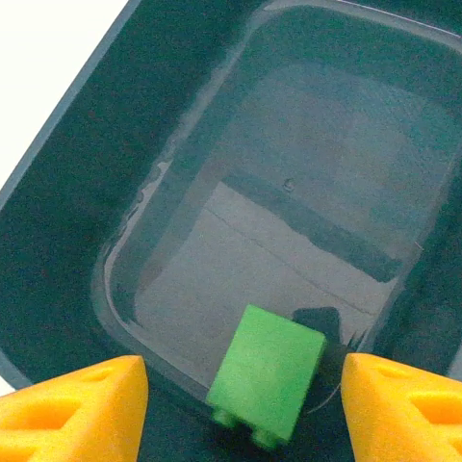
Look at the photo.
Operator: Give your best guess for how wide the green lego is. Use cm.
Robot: 3.2
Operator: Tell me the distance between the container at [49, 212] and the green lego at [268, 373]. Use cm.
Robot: 10.9
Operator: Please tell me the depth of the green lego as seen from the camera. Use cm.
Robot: 13.7
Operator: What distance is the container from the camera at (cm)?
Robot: 15.6
